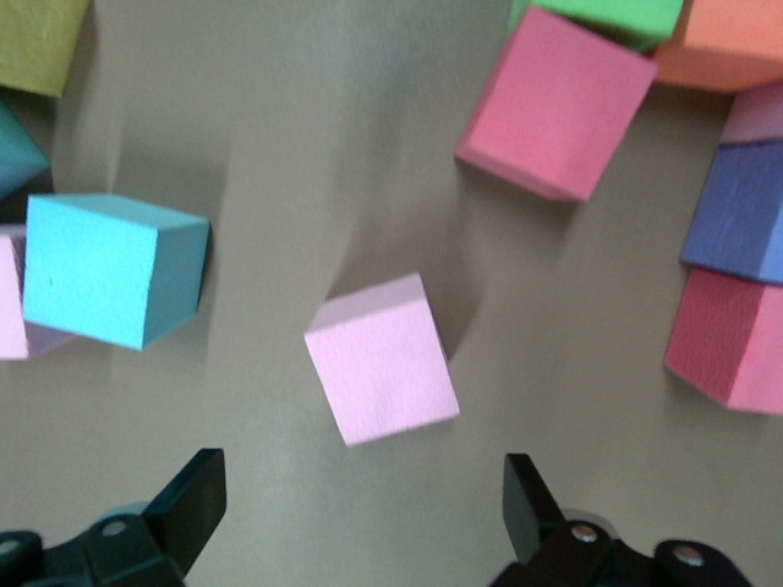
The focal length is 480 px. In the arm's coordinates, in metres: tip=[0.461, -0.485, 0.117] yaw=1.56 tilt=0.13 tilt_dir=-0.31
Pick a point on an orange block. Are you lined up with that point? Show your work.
Orange block: pixel (724, 48)
Where the gripper would land: (378, 402)
Offset right in the image ≈ 0.142 m
Offset up in the image ≈ 0.153 m
Image right, in the arm's axes = (cos(yaw), sin(yaw)) = (cos(1.56), sin(1.56)) = (0.011, 1.000)
Image up, in the arm's axes = (-sin(yaw), cos(yaw)) = (-1.000, 0.011)
Move = offset right × image right + offset up × image up = 0.142 × (0.011, 1.000) + 0.153 × (-1.000, 0.011) = (-0.151, 0.144) m
Goal = tip + move = (0.461, -0.485) + (-0.151, 0.144) = (0.310, -0.341) m
Length of the move = √((-0.151)² + 0.144²) = 0.209 m
Lined up (within 0.02 m)? 0.209 ≥ 0.02, so no
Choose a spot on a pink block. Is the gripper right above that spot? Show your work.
Pink block: pixel (373, 343)
Where the gripper would land: (378, 402)
Offset right in the image ≈ -0.001 m
Offset up in the image ≈ 0.030 m
Image right, in the arm's axes = (cos(yaw), sin(yaw)) = (cos(1.56), sin(1.56)) = (0.011, 1.000)
Image up, in the arm's axes = (-sin(yaw), cos(yaw)) = (-1.000, 0.011)
Move = offset right × image right + offset up × image up = -0.001 × (0.011, 1.000) + 0.030 × (-1.000, 0.011) = (-0.030, -0.001) m
Goal = tip + move = (0.461, -0.485) + (-0.030, -0.001) = (0.431, -0.486) m
Length of the move = √((-0.030)² + (-0.001)²) = 0.030 m
Lined up (within 0.02 m)? 0.030 ≥ 0.02, so no
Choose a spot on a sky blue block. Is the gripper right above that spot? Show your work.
Sky blue block: pixel (115, 262)
Where the gripper would land: (378, 402)
Offset right in the image ≈ -0.120 m
Offset up in the image ≈ 0.069 m
Image right, in the arm's axes = (cos(yaw), sin(yaw)) = (cos(1.56), sin(1.56)) = (0.011, 1.000)
Image up, in the arm's axes = (-sin(yaw), cos(yaw)) = (-1.000, 0.011)
Move = offset right × image right + offset up × image up = -0.120 × (0.011, 1.000) + 0.069 × (-1.000, 0.011) = (-0.070, -0.119) m
Goal = tip + move = (0.461, -0.485) + (-0.070, -0.119) = (0.391, -0.604) m
Length of the move = √((-0.070)² + (-0.119)²) = 0.138 m
Lined up (within 0.02 m)? 0.138 ≥ 0.02, so no
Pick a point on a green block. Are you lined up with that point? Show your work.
Green block: pixel (638, 25)
Where the gripper would land: (378, 402)
Offset right in the image ≈ 0.107 m
Offset up in the image ≈ 0.161 m
Image right, in the arm's axes = (cos(yaw), sin(yaw)) = (cos(1.56), sin(1.56)) = (0.011, 1.000)
Image up, in the arm's axes = (-sin(yaw), cos(yaw)) = (-1.000, 0.011)
Move = offset right × image right + offset up × image up = 0.107 × (0.011, 1.000) + 0.161 × (-1.000, 0.011) = (-0.160, 0.109) m
Goal = tip + move = (0.461, -0.485) + (-0.160, 0.109) = (0.301, -0.376) m
Length of the move = √((-0.160)² + 0.109²) = 0.194 m
Lined up (within 0.02 m)? 0.194 ≥ 0.02, so no
